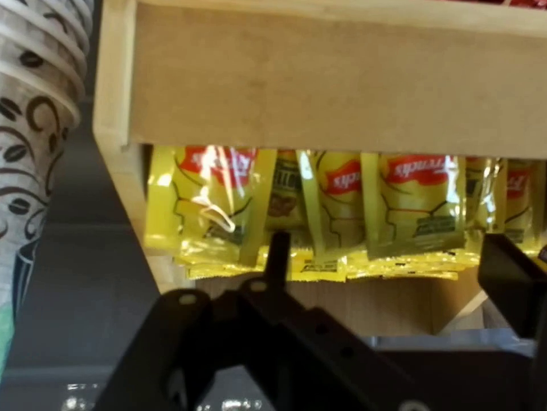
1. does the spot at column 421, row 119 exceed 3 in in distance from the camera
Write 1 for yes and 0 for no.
1
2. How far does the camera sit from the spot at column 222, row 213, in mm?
136 mm.
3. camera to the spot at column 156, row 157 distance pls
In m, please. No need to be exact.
0.13 m.
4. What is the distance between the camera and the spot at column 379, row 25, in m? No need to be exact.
0.13 m.
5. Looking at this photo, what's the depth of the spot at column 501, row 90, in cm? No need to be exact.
13 cm.
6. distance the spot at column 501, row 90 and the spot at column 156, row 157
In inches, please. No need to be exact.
4 in.
